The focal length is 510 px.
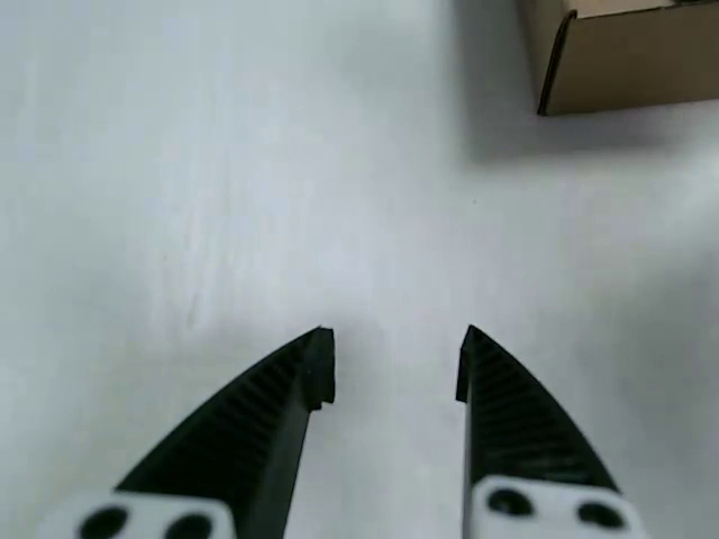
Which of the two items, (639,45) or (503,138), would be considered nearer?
(639,45)

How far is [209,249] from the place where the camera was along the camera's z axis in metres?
0.204

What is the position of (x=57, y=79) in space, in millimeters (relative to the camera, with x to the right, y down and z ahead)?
(-151, -95, 253)

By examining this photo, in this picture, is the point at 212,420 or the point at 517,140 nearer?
the point at 212,420

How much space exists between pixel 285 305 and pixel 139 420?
0.065m

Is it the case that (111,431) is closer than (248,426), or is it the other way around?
(248,426)

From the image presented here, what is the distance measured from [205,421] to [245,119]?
162 mm

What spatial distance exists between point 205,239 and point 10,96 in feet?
0.473

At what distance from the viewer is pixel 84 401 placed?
188mm

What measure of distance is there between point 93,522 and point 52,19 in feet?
0.962

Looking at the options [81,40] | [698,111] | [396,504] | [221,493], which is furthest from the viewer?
[81,40]

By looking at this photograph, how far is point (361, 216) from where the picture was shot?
199 mm

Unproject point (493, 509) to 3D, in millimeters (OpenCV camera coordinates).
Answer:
(19, 33, 71)

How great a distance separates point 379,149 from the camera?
20.9cm

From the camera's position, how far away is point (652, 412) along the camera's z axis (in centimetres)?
15.8

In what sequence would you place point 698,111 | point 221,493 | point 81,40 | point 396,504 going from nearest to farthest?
1. point 221,493
2. point 396,504
3. point 698,111
4. point 81,40

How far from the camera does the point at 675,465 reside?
15.2cm

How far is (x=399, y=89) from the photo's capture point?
218 mm

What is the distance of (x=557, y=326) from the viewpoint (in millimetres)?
172

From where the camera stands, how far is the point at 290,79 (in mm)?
229

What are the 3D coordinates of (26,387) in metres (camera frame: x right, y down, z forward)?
(-0.127, 0.045, 0.194)

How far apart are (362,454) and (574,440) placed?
92mm

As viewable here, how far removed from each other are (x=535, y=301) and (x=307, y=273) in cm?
8.3
